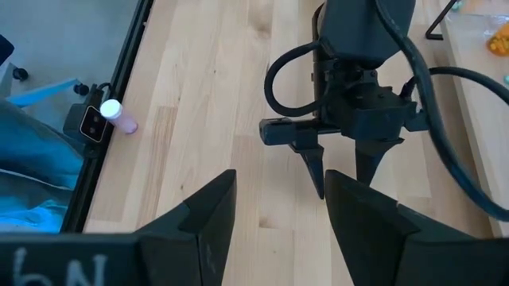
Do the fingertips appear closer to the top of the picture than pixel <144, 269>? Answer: yes
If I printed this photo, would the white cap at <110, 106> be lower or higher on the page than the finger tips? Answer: higher
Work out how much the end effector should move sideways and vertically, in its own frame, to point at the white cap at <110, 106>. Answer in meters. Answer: 0.200 meters to the left, 0.022 meters down
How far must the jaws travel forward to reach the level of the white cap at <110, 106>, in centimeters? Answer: 23.8 centimeters
